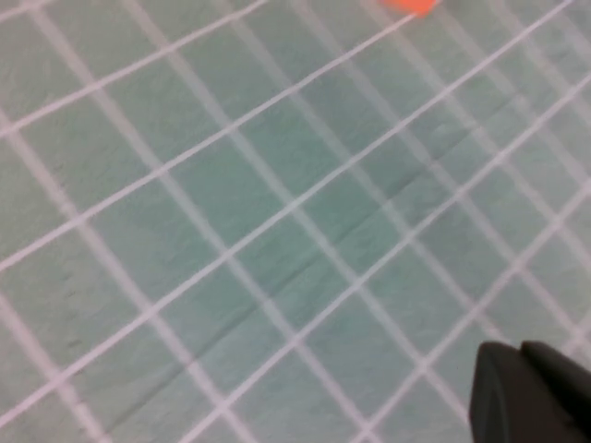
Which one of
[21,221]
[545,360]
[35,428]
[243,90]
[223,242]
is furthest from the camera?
[243,90]

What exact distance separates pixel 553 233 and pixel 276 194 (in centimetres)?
16.3

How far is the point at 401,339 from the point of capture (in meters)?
0.26

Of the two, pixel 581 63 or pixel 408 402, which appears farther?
pixel 581 63

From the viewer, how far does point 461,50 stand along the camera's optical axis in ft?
1.10

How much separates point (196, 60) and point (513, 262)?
194 millimetres

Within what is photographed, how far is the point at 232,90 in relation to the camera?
0.903 ft

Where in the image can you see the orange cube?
[413, 6]

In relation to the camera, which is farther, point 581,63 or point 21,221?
point 581,63

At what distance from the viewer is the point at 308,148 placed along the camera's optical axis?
279 mm

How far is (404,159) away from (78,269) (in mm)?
171

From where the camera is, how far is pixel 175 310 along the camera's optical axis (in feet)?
0.76

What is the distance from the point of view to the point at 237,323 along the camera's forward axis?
0.783 feet

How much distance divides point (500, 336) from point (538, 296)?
36 mm

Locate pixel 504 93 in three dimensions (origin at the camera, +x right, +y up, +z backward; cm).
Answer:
(12.9, 8.1, -33.7)

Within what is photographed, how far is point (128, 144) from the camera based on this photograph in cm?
24.9

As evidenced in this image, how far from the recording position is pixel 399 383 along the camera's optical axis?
254 millimetres

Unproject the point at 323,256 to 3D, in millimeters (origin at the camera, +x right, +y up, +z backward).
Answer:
(16, -13, -262)
